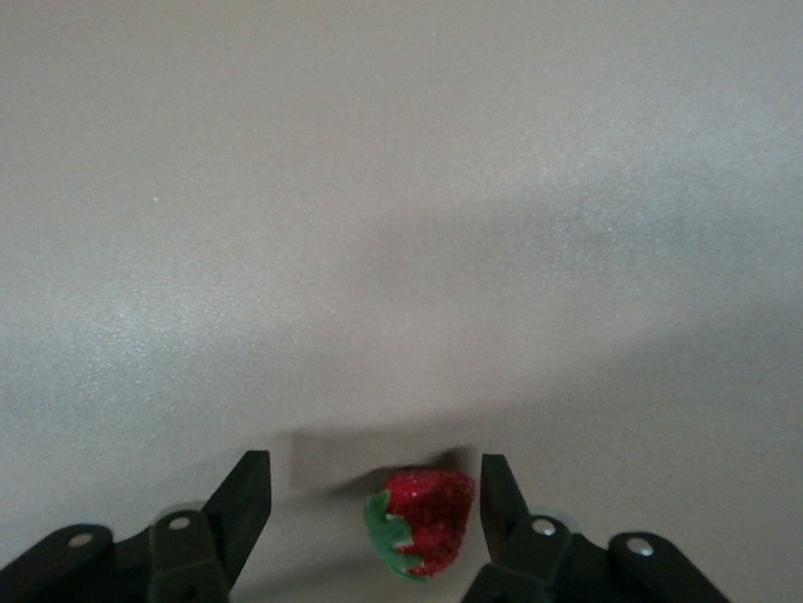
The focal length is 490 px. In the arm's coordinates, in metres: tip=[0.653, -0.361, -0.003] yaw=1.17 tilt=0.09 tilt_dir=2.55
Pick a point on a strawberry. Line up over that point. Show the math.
Strawberry: at (417, 520)
Spot straight below the gripper: (374, 490)
Gap right in the picture ≈ 0.014 m
Gap up in the picture ≈ 0.000 m
Picture right, in the arm's axes = (cos(yaw), sin(yaw)) = (cos(1.17), sin(1.17)) = (0.390, 0.921)
Picture up, in the arm's axes = (-sin(yaw), cos(yaw)) = (-0.921, 0.390)
Move = gap right × picture right + gap up × picture up = 0.014 × (0.390, 0.921) + 0.000 × (-0.921, 0.390) = (0.005, 0.013) m
Goal = tip + move = (0.653, -0.361) + (0.005, 0.013) = (0.658, -0.348) m
Length of the move = √(0.005² + 0.013²) = 0.014 m
Already lined up (within 0.02 m)? 0.014 < 0.02, so yes
